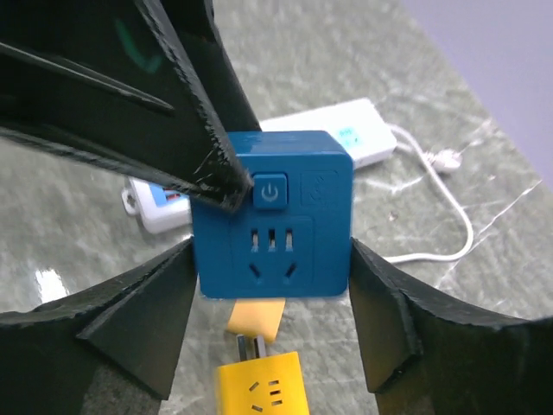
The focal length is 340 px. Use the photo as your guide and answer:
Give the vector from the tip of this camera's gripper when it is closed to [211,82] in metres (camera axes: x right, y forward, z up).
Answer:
(-0.030, 0.017, 0.079)

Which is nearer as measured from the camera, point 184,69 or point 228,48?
point 184,69

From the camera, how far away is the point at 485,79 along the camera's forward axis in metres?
0.552

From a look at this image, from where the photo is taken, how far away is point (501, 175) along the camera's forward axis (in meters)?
0.496

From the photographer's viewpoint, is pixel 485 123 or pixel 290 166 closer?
pixel 290 166

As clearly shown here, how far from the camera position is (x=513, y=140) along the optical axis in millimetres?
537

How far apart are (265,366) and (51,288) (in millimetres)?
191

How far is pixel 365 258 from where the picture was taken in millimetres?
120

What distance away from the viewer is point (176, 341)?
12.2cm

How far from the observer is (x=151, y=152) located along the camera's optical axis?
108 mm

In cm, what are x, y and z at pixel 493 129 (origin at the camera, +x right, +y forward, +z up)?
(33.8, 54.1, 12.3)

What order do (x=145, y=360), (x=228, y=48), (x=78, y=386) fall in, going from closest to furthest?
(x=78, y=386) < (x=145, y=360) < (x=228, y=48)

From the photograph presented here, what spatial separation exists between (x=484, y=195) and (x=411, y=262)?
0.565 feet

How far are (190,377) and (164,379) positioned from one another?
0.191m

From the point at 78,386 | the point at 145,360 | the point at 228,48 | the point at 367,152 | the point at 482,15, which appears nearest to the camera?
the point at 78,386

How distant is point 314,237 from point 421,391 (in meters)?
0.065

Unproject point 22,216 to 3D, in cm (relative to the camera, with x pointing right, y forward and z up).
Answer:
(-23.3, 30.2, -1.0)

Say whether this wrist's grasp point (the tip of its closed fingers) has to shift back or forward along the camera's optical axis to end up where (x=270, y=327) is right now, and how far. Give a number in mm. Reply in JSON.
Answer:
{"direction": "forward", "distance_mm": 138}

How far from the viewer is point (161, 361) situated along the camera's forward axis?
10.8 centimetres

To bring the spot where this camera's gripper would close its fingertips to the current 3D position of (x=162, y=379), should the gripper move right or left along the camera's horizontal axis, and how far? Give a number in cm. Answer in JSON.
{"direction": "left", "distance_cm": 3.4}

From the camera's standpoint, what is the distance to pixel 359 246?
0.436 feet

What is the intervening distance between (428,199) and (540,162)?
0.228 meters

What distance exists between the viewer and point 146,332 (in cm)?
9.7

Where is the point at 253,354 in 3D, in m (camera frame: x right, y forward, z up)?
(-0.025, 0.283, -0.124)

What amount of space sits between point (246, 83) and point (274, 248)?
0.366 m

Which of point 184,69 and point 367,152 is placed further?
point 367,152

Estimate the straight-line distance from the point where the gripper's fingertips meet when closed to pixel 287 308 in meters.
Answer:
0.194
